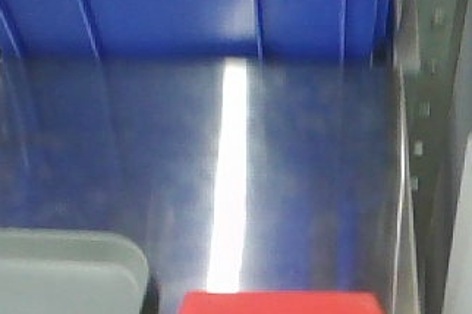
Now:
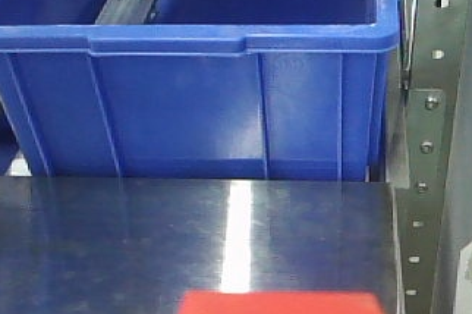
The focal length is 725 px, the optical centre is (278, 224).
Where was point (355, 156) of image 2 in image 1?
[359, 32]
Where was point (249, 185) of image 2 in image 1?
[243, 72]
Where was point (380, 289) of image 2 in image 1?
[383, 186]
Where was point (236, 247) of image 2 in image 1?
[229, 141]
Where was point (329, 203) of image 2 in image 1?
[330, 90]
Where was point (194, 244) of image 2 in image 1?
[182, 138]
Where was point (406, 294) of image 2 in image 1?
[410, 189]
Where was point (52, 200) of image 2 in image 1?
[23, 87]
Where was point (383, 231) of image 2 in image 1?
[390, 121]
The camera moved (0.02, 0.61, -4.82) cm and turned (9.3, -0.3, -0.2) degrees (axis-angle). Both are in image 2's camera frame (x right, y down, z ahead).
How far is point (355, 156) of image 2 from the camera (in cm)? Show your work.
Same point in image 1: (359, 32)
Lens distortion: small
Without the rotation = (359, 32) rotated by (-9.3, 0.3, 0.2) degrees = (361, 154)
Parallax in x = 361 - 355 = 6 px, too small to triangulate
Estimated depth ≈ 63.0 cm
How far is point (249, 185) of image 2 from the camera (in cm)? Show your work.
Same point in image 1: (243, 72)
Lens distortion: small
Without the rotation = (243, 72) rotated by (-9.3, 0.3, 0.2) degrees = (248, 192)
Parallax in y = 192 - 185 = 7 px, too small to triangulate
Estimated depth ≈ 62.3 cm
